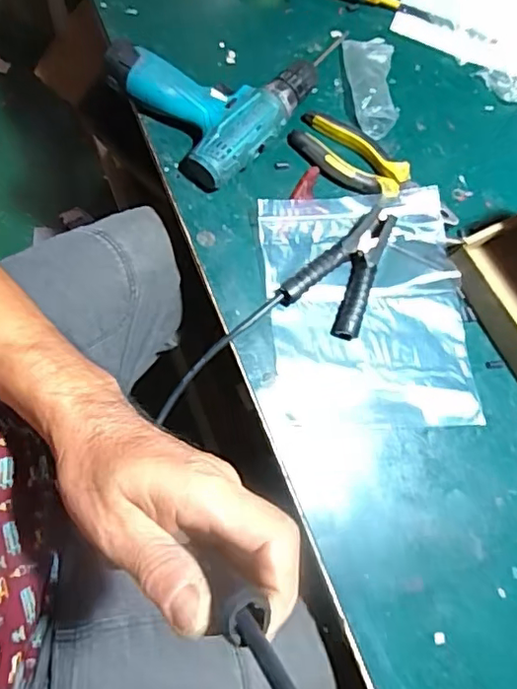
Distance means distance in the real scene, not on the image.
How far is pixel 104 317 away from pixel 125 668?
0.318 meters

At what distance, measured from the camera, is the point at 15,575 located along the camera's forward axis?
1.146 feet

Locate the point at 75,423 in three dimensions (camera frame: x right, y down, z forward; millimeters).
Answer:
(-97, 40, 285)

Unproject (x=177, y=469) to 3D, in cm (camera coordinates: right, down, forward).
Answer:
(-3.9, 5.7, 26.2)

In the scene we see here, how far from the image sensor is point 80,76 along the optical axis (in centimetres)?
93.8

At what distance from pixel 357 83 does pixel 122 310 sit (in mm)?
372

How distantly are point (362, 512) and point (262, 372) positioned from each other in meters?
0.156

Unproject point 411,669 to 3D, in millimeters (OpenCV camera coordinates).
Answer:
(126, 273, 517)

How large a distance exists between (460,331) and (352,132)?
245mm

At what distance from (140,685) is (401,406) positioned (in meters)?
0.342

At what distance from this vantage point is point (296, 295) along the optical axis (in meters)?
0.561

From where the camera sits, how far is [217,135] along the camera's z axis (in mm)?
553

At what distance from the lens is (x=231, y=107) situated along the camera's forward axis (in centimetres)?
57.3

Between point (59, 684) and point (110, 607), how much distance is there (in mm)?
65

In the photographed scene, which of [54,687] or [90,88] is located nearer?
[54,687]

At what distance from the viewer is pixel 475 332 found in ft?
1.981

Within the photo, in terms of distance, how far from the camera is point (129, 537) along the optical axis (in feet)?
0.837

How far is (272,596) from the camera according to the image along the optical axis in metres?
0.243

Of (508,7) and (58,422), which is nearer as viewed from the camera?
(58,422)

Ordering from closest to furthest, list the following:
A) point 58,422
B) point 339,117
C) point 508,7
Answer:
1. point 58,422
2. point 339,117
3. point 508,7

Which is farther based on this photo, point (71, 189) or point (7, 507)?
point (71, 189)

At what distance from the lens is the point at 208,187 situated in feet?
1.937

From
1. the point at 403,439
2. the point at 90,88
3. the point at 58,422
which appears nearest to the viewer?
the point at 58,422
